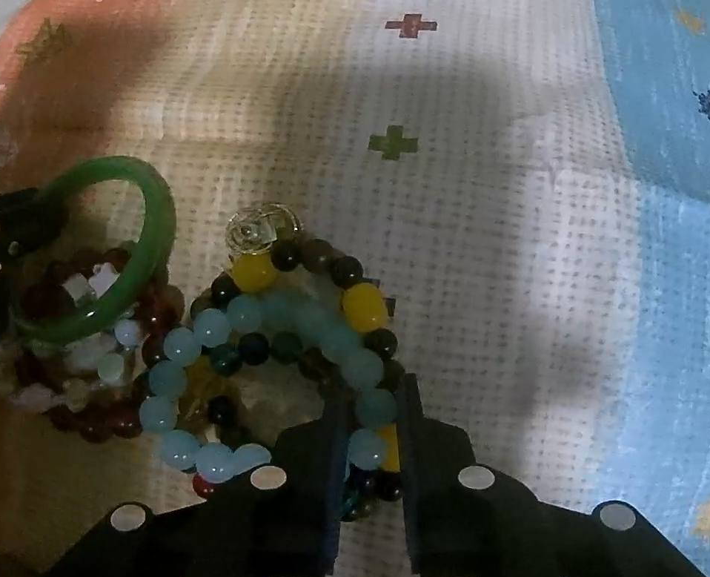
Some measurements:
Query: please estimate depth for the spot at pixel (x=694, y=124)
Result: Approximately 14.3 cm
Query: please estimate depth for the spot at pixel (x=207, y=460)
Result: Approximately 11.9 cm
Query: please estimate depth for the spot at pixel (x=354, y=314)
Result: Approximately 13.2 cm
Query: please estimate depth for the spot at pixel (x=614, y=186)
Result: Approximately 13.4 cm
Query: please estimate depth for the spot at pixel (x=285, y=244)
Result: Approximately 13.9 cm
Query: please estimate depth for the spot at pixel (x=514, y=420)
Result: Approximately 12.4 cm
